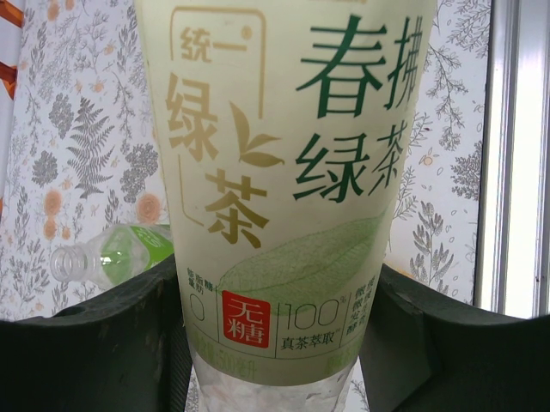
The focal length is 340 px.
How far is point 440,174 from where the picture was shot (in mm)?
314

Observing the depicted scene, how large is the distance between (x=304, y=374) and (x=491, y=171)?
292 millimetres

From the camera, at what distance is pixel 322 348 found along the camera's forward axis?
0.275ft

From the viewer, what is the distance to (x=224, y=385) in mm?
97

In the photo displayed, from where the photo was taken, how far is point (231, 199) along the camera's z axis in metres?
0.064

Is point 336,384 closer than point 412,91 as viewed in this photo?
No

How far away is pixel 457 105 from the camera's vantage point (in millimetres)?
312

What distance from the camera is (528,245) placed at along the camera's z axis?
0.284m

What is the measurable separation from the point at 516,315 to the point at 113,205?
47.9 cm

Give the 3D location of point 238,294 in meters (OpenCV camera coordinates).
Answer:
(-0.007, 0.020, 0.075)

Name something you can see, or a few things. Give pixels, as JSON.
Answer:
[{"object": "clear bottle", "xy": [284, 172]}]

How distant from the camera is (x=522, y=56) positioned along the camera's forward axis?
295 mm

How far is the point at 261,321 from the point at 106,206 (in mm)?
461

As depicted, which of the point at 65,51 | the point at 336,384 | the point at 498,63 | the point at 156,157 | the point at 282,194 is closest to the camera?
the point at 282,194

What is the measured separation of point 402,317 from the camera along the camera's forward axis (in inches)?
3.17

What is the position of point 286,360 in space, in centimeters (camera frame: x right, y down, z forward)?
(0.4, 3.9, 8.4)

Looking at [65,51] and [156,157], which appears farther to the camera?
[65,51]

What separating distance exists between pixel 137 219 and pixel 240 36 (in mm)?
440
